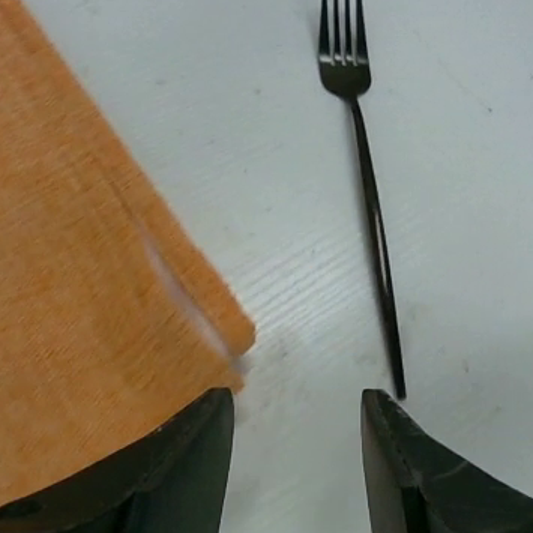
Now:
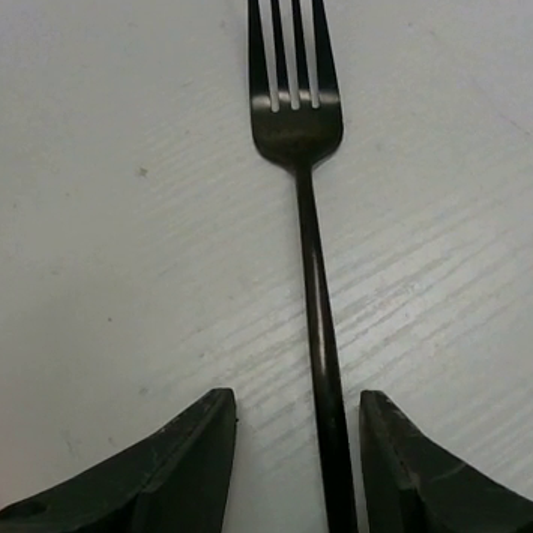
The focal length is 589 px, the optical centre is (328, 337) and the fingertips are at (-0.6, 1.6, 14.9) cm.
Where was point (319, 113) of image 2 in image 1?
[358, 68]
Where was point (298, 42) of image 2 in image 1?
[346, 25]
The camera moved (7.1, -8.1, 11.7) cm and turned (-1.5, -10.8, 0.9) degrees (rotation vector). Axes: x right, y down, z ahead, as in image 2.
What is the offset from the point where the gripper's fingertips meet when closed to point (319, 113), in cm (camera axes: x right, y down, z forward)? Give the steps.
Same point in image 1: (358, 68)
Lens distortion: small
Without the rotation = (358, 68) rotated by (1.5, 10.8, -0.9) degrees = (468, 40)
Parallax in x = 468 − 319 = 149 px
Pixels from centre = 468 − 328 = 140 px
Depth = (focal length × move right − pixels from centre × move ahead) / parallax = (589 × 7.1 − 140 × 11.7) / 149 = (4181.9 − 1638) / 149 = 2543.9 / 149 = 17.1 cm
Right of the camera = (x − centre x) × depth / focal length = (319 − 328) × 17.1 / 589 = -0.3 cm
Down from the camera = (y − centre y) × depth / focal length = (113 − 337) × 17.1 / 589 = -6.5 cm
Offset = (right, down, depth) − fingertips = (-0.3, -6.5, 17.1) − (-0.6, 1.6, 14.9) = (0.3, -8.1, 2.2) cm
Between the fingers? no
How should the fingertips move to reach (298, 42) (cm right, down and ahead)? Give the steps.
Same point in image 1: (346, 25)
Lens distortion: small
Without the rotation = (346, 25) rotated by (1.5, 10.8, -0.9) degrees = (455, -4)
Parallax in x = 455 − 298 = 157 px
Pixels from centre = 455 − 328 = 127 px
Depth = (focal length × move right − pixels from centre × move ahead) / parallax = (589 × 7.1 − 127 × 11.7) / 157 = (4181.9 − 1485.9) / 157 = 2696 / 157 = 17.2 cm
Right of the camera = (x − centre x) × depth / focal length = (298 − 328) × 17.2 / 589 = -0.9 cm
Down from the camera = (y − centre y) × depth / focal length = (42 − 337) × 17.2 / 589 = -8.6 cm
Offset = (right, down, depth) − fingertips = (-0.9, -8.6, 17.2) − (-0.6, 1.6, 14.9) = (-0.3, -10.2, 2.3) cm
Between the fingers? no
